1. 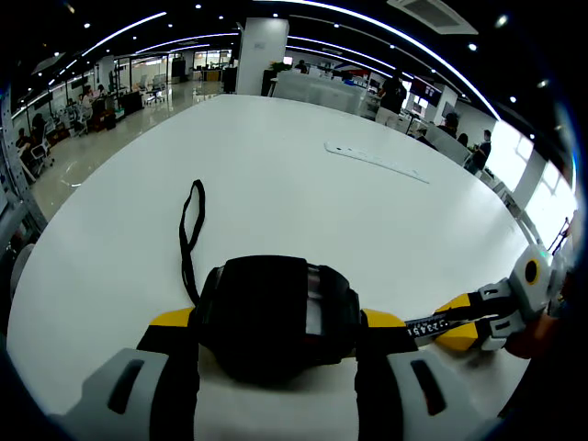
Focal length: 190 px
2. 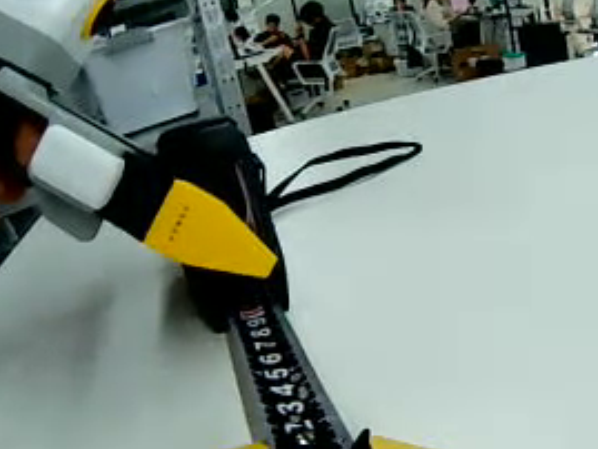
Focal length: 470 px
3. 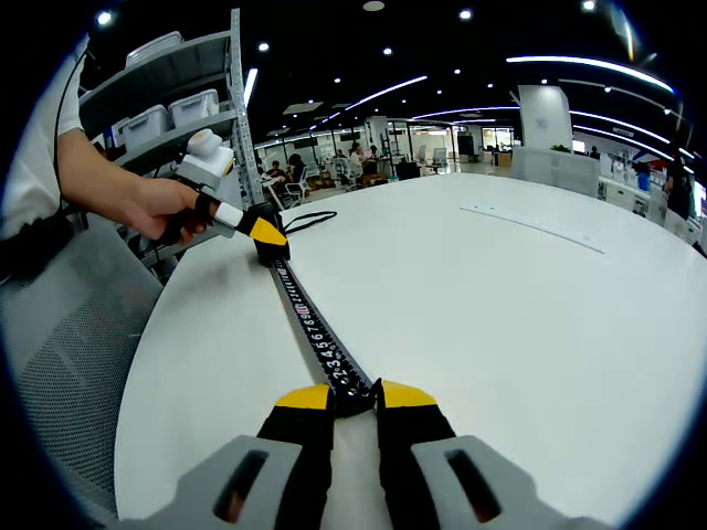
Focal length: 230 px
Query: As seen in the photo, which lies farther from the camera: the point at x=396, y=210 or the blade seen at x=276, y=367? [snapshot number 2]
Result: the point at x=396, y=210
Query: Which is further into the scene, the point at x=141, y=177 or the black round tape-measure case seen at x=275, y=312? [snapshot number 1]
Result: the point at x=141, y=177
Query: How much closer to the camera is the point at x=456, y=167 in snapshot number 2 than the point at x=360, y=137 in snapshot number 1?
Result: 19.7 cm
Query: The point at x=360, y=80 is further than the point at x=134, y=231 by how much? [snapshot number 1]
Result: 421.3 cm
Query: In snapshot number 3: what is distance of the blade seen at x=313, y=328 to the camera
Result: 16.6 cm
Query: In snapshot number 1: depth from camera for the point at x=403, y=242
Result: 22.0 cm
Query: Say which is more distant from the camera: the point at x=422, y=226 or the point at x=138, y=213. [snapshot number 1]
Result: the point at x=422, y=226
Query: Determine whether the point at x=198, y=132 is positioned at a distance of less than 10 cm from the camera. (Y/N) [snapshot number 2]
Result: N
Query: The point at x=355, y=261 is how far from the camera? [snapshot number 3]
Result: 28.0 cm
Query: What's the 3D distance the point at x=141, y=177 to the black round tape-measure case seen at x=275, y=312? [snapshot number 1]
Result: 29.0 cm
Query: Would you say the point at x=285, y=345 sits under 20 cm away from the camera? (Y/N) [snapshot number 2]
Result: Y
